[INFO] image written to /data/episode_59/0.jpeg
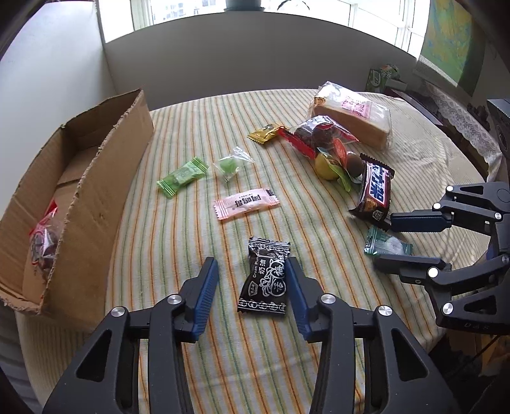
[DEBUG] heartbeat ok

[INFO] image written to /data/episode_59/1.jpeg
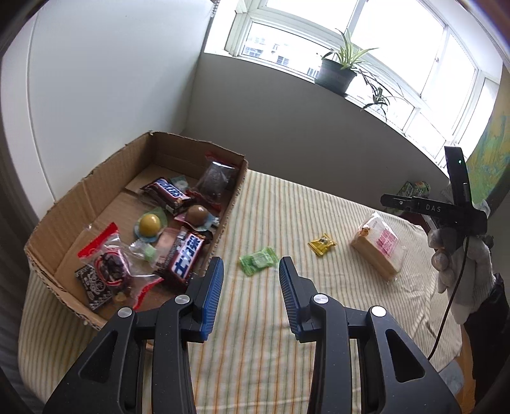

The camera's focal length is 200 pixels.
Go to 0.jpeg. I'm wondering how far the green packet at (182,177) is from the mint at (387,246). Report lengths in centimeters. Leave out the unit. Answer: 18.4
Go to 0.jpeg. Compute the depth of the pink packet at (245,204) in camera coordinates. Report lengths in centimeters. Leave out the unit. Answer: 15.0
